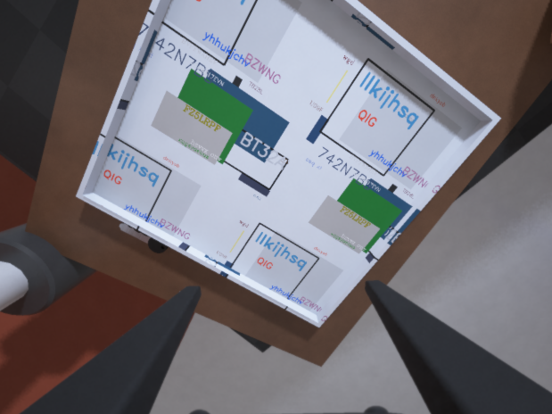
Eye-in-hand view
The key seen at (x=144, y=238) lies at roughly 22.6 centimeters from the camera.
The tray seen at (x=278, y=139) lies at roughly 19.7 centimeters from the camera.
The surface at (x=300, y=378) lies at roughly 128.5 centimeters from the camera.
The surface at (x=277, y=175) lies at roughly 20.6 centimeters from the camera.
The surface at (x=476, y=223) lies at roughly 100.0 centimeters from the camera.
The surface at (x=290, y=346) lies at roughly 26.9 centimeters from the camera.
